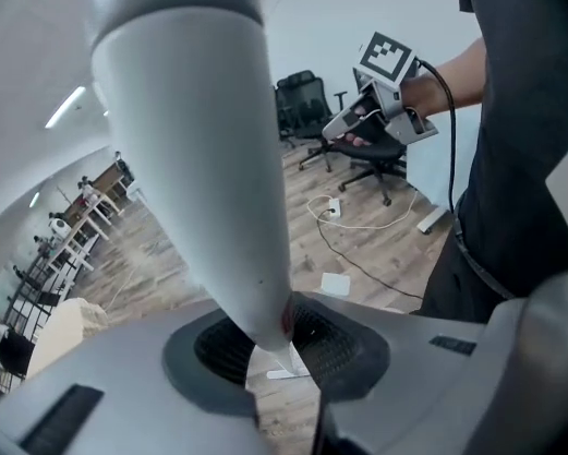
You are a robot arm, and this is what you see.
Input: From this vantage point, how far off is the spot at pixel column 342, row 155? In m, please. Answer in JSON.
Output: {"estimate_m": 1.88}
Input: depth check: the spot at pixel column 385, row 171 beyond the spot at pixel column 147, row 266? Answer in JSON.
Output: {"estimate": false}
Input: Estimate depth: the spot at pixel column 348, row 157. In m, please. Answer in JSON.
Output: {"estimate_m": 1.81}
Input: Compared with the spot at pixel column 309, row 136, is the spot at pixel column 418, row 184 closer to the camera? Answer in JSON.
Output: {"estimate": true}
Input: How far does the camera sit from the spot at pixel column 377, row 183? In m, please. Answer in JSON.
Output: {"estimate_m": 1.37}
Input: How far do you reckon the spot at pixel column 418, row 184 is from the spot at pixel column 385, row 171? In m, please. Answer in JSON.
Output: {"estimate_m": 0.58}
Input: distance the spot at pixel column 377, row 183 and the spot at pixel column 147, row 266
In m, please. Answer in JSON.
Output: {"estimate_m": 2.60}
